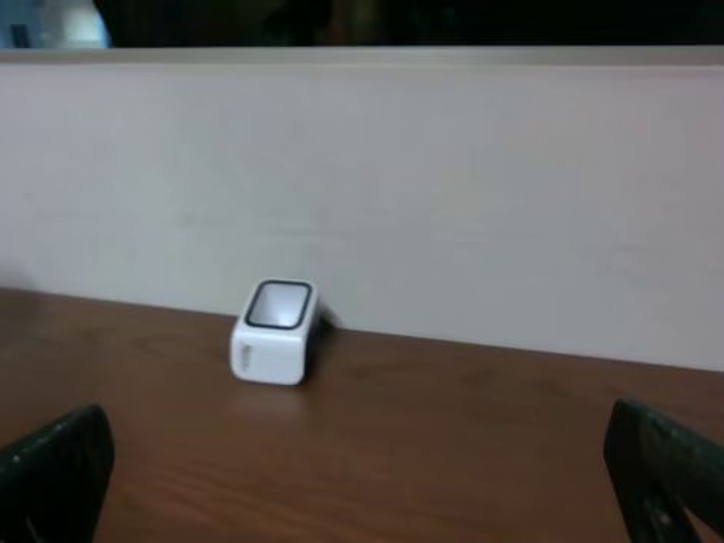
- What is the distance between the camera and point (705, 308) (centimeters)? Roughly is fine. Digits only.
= 60
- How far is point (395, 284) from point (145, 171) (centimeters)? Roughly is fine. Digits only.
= 39
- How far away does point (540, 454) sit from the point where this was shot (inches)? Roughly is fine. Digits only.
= 19
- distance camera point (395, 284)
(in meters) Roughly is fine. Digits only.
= 0.66
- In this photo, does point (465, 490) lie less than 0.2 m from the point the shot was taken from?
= No.
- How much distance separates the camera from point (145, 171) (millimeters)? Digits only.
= 682
